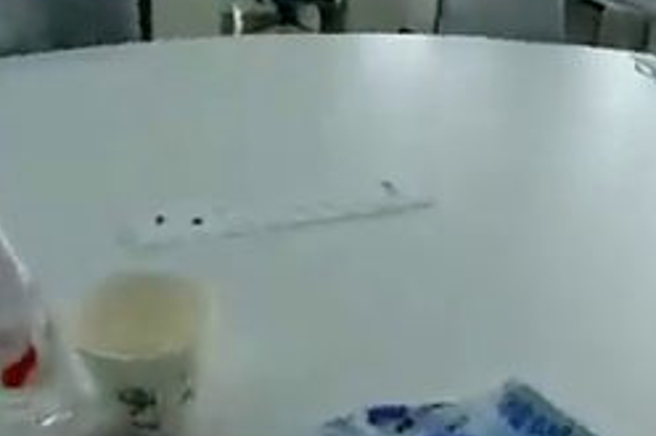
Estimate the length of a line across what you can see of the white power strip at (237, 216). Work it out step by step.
Actual size ~ 27.6 cm
Endpoints: (126, 230), (413, 195)
Size in pixels = sqrt((413 - 126)**2 + (230 - 195)**2) = 289 px
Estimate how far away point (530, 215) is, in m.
0.56
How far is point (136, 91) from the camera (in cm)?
71.9
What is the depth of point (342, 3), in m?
3.25
